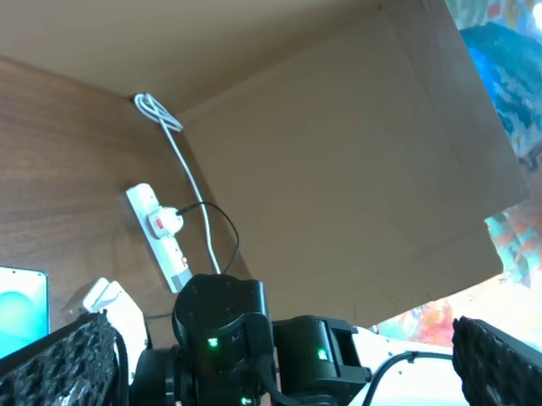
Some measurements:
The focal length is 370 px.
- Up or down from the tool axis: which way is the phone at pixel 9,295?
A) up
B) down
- B)
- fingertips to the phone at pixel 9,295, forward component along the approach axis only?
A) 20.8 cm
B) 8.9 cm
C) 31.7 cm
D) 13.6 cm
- A)
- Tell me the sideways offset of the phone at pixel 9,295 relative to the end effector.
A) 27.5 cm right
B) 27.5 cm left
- B)
